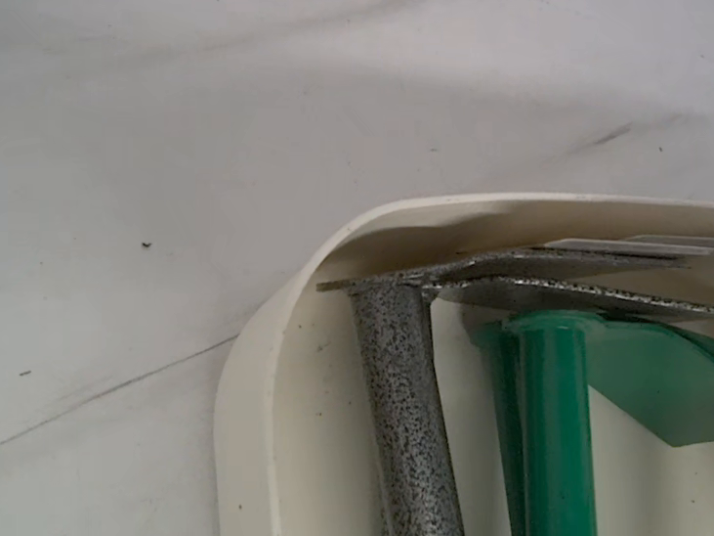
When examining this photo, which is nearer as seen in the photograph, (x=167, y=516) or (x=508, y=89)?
(x=167, y=516)

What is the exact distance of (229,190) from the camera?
0.239 meters

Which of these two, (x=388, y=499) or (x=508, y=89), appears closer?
(x=388, y=499)

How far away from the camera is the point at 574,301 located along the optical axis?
0.220m

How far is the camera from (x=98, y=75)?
0.224m

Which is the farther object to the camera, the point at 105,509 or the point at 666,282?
the point at 666,282

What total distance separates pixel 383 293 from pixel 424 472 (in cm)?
4.9

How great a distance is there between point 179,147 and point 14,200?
0.056m

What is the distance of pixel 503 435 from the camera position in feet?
0.811

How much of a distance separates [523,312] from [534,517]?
0.063m

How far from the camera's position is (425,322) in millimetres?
198

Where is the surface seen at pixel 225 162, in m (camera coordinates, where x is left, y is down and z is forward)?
(0.048, -0.036, 0.240)

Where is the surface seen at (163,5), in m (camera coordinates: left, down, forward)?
(0.071, -0.091, 0.239)

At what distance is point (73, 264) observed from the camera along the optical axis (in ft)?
0.689

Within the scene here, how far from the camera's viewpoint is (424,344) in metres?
0.196

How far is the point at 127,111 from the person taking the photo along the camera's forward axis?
0.226 metres

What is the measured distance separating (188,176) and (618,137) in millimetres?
225
